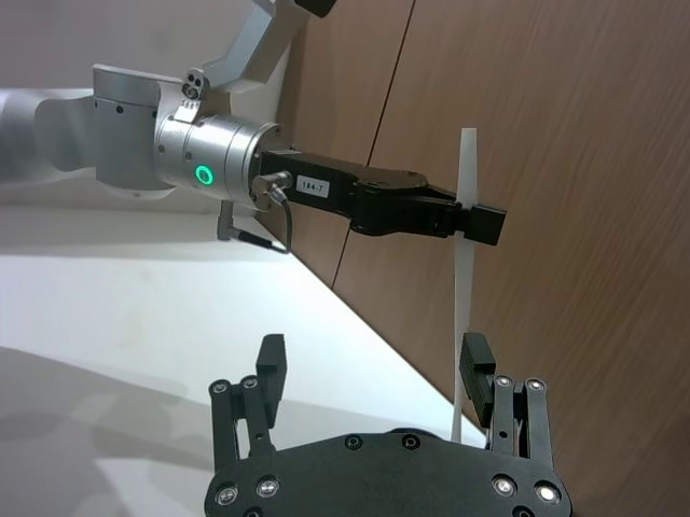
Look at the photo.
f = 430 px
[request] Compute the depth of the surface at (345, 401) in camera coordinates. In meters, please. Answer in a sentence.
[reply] The camera is separated from the surface at (345, 401) by 0.521 meters.
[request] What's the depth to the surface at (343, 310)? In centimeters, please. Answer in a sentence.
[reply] The distance between the lens and the surface at (343, 310) is 72.2 centimeters.
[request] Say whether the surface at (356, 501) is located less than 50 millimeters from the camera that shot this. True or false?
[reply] false
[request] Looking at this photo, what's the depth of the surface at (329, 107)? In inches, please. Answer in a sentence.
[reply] The surface at (329, 107) is at a depth of 30.8 inches.
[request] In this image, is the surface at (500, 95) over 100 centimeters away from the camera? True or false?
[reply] false
